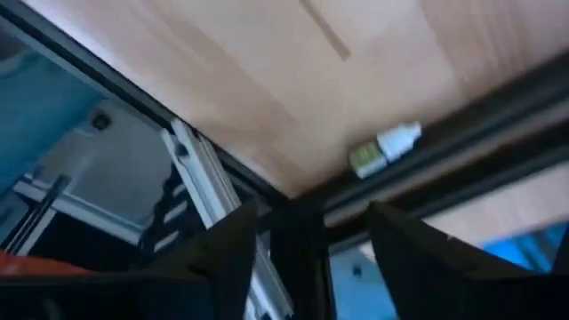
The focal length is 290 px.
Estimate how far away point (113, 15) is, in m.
0.139
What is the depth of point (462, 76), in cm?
16.4
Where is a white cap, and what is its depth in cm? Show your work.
Pixel: (396, 139)
Opposite edges: (382, 149), (421, 129)
Apparent size = √((421 - 382)² + (149 - 129)²) = 44 px
True size ≈ 2.8 cm
Distance from the camera = focal length · true size / apparent size = 290 · 2.8 / 44 = 18.5 cm
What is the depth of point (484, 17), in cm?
14.2
